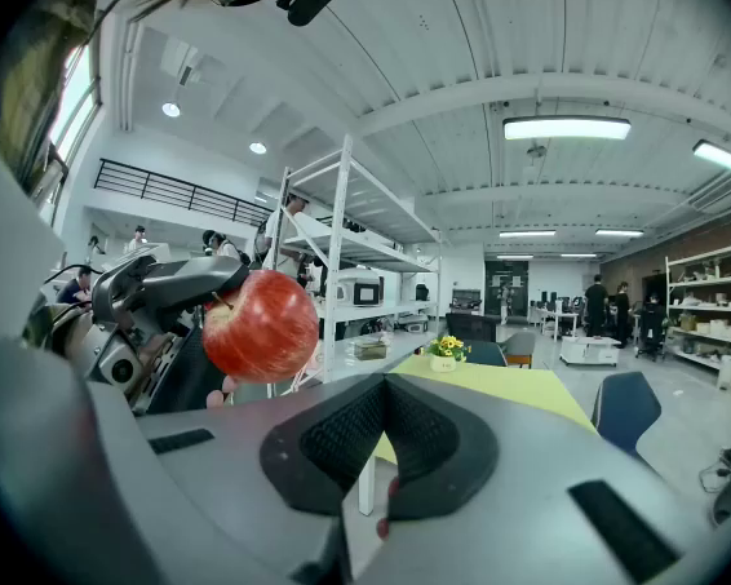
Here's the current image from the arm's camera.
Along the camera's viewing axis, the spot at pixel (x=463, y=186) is 2.8 meters out.
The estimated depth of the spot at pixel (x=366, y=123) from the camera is 1.6 meters.
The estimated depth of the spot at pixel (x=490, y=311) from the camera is 5.5 meters.
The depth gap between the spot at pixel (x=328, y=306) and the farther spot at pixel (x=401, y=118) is 0.4 meters.
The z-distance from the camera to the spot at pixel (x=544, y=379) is 0.7 meters.
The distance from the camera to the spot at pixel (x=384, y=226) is 2.1 meters.
